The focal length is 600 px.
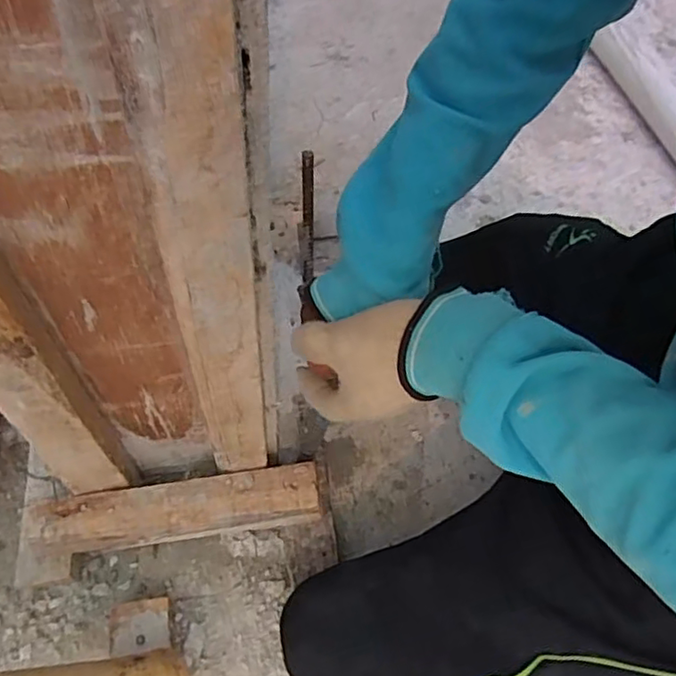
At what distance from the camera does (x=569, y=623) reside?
1.451 ft

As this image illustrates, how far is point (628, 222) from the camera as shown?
1.003 metres

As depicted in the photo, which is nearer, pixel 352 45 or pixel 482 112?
pixel 482 112

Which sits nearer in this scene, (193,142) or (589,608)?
(193,142)

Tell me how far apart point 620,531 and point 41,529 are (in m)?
0.542

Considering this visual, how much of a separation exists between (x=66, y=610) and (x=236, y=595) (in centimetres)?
17.8

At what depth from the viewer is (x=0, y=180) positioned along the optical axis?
32.5cm

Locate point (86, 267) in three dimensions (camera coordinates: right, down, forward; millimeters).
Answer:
(-165, -46, 392)

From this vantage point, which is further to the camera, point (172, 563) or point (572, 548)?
point (172, 563)

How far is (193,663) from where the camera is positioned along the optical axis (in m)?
0.610

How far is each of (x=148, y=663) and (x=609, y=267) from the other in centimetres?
56.3

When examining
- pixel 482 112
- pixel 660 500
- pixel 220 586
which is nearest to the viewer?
pixel 660 500

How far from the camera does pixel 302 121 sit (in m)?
1.072

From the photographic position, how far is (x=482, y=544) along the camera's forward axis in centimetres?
49.5

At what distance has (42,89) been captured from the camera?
0.283 meters

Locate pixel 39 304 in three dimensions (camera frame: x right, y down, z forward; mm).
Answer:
(-210, -23, 421)

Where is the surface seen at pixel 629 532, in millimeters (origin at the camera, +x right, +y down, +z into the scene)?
(146, 98, 303)

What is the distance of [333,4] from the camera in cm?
131.6

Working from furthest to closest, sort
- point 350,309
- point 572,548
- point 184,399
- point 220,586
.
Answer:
1. point 220,586
2. point 184,399
3. point 572,548
4. point 350,309

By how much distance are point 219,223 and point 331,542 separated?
1.442 ft

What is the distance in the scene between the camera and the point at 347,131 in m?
1.078

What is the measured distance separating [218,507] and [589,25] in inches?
20.10

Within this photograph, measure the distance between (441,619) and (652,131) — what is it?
1.035 metres
